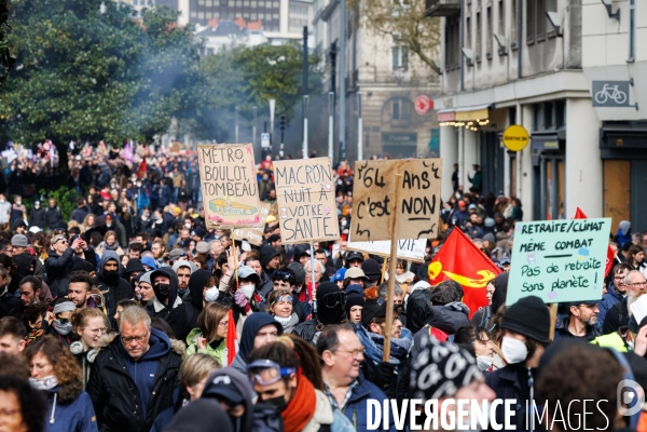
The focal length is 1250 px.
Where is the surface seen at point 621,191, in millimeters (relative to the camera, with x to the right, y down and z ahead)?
(6113, -497, 25594)

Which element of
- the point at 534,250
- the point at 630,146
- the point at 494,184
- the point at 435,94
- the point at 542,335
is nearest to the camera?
the point at 542,335

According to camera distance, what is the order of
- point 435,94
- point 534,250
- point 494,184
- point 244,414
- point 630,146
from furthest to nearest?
point 435,94
point 494,184
point 630,146
point 534,250
point 244,414

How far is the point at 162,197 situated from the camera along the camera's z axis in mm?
37312

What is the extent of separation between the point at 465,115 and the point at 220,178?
23839mm

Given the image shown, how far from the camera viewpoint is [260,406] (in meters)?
4.90

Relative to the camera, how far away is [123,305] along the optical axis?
8406 mm

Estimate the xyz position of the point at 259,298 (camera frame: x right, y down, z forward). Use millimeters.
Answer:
(-566, 727, 11008)

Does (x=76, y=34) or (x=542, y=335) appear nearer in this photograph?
(x=542, y=335)

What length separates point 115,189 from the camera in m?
36.0

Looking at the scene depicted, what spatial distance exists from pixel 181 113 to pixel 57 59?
5.88 meters

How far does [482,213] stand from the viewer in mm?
25141

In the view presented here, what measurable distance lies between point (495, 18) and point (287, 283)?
2486 centimetres

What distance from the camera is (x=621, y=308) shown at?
10.4 meters

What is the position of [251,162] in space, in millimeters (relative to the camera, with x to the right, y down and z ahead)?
(-725, -539, 12617)

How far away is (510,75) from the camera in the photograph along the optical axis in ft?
106

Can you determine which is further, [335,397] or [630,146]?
[630,146]

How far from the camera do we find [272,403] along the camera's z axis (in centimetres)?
499

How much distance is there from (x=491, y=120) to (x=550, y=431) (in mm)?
32208

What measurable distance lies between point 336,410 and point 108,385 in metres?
2.03

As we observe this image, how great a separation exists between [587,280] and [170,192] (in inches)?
1294

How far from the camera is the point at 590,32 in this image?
25375 mm

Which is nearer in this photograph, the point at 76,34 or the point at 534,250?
the point at 534,250
